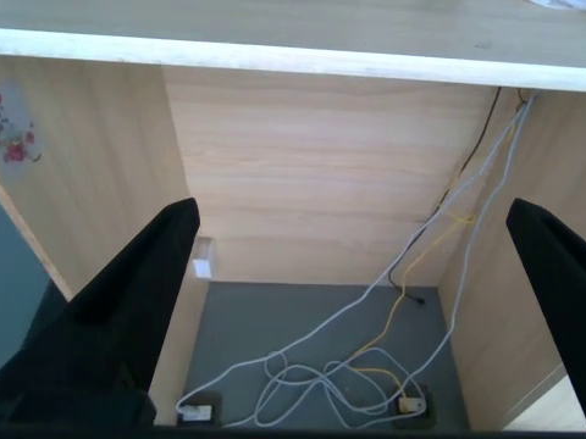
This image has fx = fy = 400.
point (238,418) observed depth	1067mm.
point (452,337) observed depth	1164mm.
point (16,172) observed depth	451mm.
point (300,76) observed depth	846mm.
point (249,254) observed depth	1243mm.
